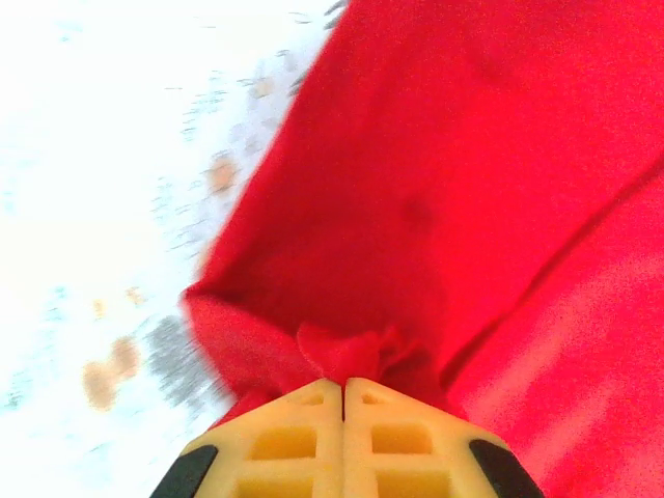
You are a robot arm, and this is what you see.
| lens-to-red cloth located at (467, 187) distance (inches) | 6 |
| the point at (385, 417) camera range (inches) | 3 |
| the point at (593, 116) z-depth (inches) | 5 |
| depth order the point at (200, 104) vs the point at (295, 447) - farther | point at (200, 104) |
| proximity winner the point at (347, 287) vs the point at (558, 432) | point at (558, 432) |
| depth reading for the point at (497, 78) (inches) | 6 |
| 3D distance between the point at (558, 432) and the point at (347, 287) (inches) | 4 |
